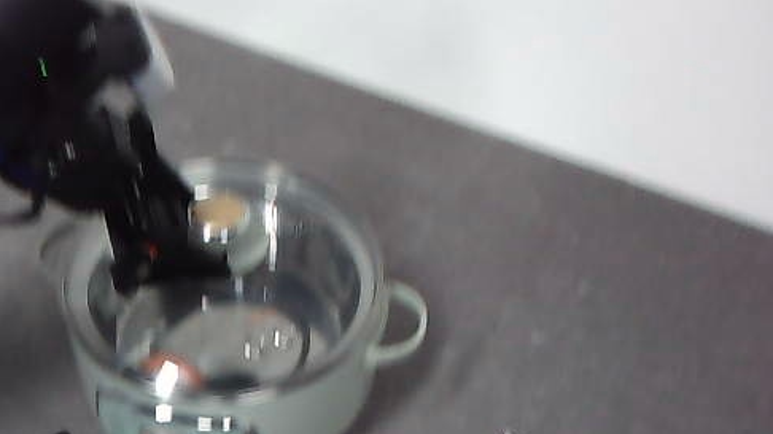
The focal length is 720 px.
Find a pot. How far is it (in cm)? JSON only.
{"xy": [178, 390], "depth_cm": 46.5}
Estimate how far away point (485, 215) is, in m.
0.773
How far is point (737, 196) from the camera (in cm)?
77.1
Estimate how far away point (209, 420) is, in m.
0.472
